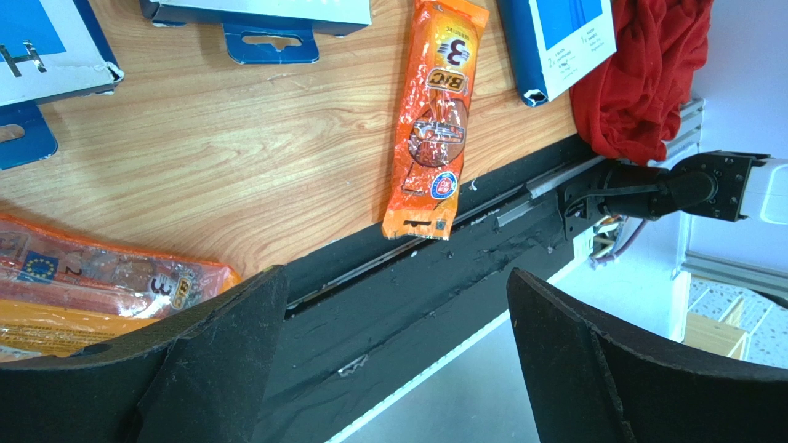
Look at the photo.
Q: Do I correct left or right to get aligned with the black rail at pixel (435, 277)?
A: right
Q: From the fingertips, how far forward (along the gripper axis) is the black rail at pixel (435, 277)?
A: roughly 115 mm
